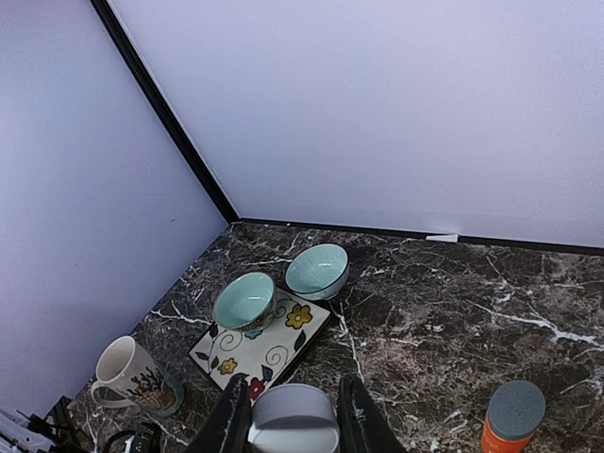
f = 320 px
**What's the extra depth of point column 57, row 424 beyond point column 500, row 275?
A) 9.1 inches B) 16.5 inches C) 5.0 inches**
C

**depth of point column 481, row 209
A) 18.5 inches B) 84.8 inches C) 39.6 inches D) 8.6 inches**
A

**camera to the pale round cap at column 293, row 411 distance pls
A) 3.2 inches B) 4.7 inches**
A

**Find the distance between point column 173, row 160 and the pale round cap at column 293, row 411.
A) 34.1 inches B) 130.1 inches C) 66.6 inches D) 17.5 inches**
A

